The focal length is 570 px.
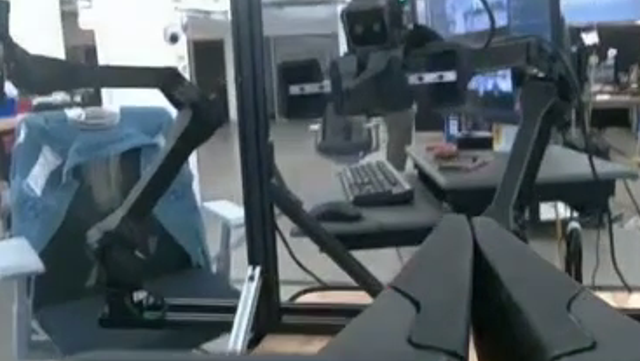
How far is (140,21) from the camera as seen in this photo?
14.103 feet

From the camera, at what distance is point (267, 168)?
0.854 meters

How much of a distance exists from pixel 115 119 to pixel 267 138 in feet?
4.257

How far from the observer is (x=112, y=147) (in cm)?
199.9

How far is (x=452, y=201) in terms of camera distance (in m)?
1.230

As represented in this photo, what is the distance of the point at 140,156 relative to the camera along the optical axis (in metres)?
2.064

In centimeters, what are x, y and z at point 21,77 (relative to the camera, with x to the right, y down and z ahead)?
(-39.1, -14.0, 82.4)

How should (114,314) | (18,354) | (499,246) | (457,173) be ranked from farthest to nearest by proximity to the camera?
(18,354) > (457,173) > (114,314) > (499,246)

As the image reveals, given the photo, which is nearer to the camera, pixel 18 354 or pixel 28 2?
pixel 18 354

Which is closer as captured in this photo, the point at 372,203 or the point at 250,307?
the point at 250,307

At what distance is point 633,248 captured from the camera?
329.8 centimetres

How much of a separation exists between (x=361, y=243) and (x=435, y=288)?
1161 mm

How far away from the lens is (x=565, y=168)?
130.8 cm

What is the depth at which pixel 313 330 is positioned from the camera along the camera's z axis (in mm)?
892

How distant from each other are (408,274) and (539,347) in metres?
0.022

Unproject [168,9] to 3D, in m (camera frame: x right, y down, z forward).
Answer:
(-1.085, -1.253, 4.307)

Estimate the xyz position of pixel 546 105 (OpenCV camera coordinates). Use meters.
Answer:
(0.330, -0.108, 0.783)

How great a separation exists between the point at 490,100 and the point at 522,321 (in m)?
1.340

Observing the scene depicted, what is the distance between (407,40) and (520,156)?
0.315 m

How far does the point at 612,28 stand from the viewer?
430.5 cm

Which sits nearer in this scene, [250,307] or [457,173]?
[250,307]

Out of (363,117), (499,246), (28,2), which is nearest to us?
(499,246)

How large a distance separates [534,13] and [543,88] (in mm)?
326
